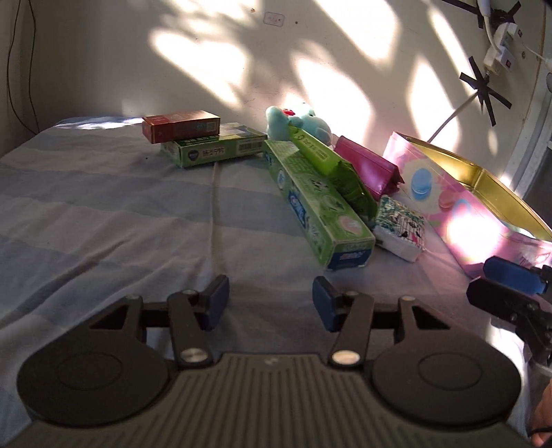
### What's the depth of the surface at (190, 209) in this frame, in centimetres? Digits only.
22.0

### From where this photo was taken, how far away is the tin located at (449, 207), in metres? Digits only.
0.257

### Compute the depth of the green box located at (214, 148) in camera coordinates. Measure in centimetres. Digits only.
28.5

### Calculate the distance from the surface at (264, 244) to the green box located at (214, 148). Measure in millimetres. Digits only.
144

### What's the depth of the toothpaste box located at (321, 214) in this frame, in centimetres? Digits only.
19.8

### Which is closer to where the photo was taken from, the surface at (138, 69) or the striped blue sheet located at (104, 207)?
striped blue sheet located at (104, 207)

